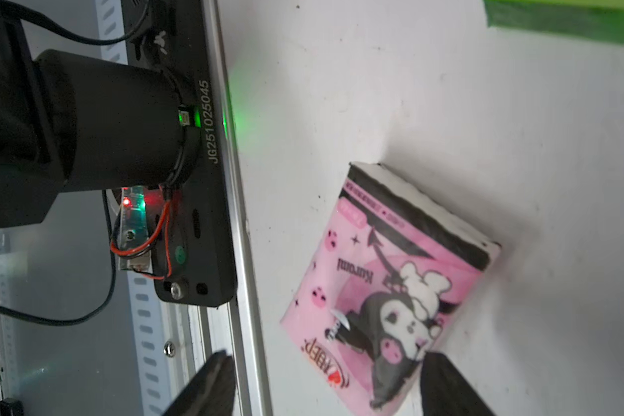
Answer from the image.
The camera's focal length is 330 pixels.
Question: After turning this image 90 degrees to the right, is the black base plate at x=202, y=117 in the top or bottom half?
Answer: Top.

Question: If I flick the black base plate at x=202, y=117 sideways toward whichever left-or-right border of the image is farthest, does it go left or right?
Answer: Right.

